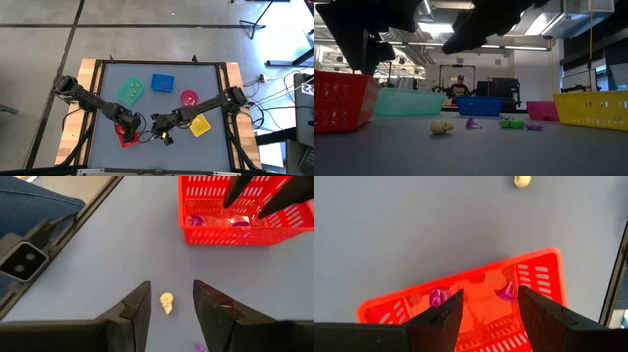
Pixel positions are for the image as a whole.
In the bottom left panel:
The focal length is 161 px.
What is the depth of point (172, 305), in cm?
19.9
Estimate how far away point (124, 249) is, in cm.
23.4
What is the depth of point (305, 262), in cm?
21.8
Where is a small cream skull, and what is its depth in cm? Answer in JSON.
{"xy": [166, 302], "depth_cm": 19.1}
